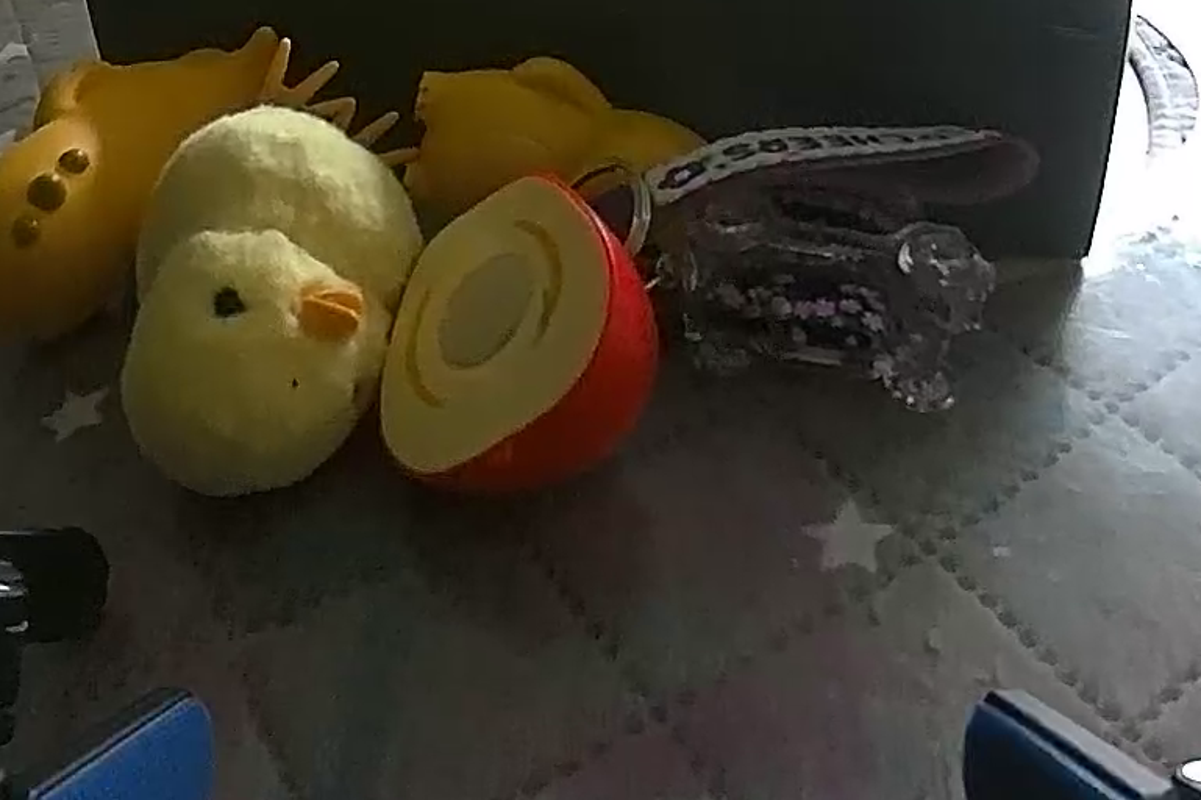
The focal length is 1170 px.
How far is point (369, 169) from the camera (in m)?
0.215
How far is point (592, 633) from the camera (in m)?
0.188
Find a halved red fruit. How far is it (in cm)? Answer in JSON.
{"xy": [522, 349], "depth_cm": 19.0}
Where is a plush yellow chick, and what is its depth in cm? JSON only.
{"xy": [278, 244], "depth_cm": 19.6}
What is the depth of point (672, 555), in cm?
19.9
